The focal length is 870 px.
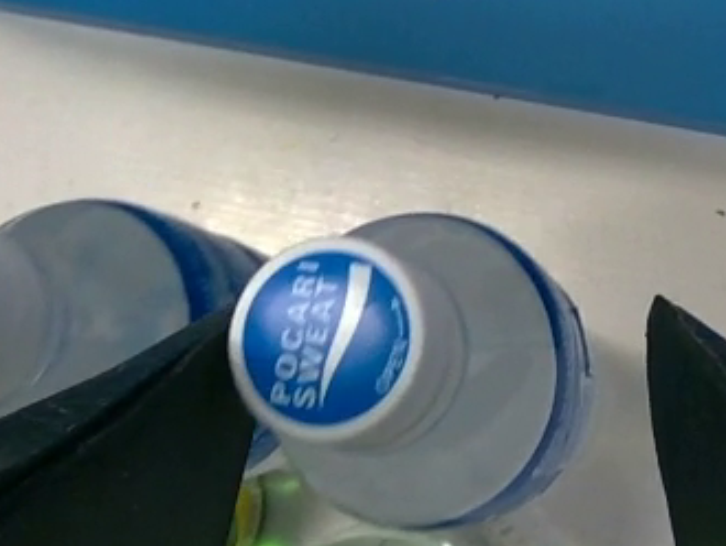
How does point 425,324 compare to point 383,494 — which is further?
point 383,494

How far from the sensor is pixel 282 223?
1.161 feet

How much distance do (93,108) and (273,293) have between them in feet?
0.97

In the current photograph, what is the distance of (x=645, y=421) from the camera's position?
0.977 feet

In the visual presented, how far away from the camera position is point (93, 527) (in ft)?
0.31

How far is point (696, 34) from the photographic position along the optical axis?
30.6cm

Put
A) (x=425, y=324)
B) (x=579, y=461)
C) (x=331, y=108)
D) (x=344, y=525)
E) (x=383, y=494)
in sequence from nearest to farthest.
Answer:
(x=425, y=324), (x=383, y=494), (x=579, y=461), (x=344, y=525), (x=331, y=108)

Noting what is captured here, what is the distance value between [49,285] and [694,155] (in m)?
0.23

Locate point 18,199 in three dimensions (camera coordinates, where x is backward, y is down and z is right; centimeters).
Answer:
(-39.4, -3.2, -14.6)

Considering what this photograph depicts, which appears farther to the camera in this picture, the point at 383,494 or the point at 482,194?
the point at 482,194

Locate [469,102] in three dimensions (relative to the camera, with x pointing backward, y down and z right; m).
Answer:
(-0.338, -0.067, 0.042)

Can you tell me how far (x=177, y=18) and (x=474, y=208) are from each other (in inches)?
6.06

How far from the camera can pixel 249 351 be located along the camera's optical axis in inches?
4.86

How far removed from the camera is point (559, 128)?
325 millimetres

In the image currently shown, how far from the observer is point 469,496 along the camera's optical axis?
153 millimetres

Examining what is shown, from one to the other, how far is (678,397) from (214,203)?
27.1 cm

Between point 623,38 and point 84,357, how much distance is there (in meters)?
0.23

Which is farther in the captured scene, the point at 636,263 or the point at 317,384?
the point at 636,263

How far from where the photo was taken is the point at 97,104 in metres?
0.39

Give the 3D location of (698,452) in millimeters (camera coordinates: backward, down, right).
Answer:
(-107, 23, 43)

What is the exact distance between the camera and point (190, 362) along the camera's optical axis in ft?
0.39

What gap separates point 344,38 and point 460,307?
230 mm

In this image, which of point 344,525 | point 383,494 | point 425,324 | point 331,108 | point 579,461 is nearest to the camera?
point 425,324
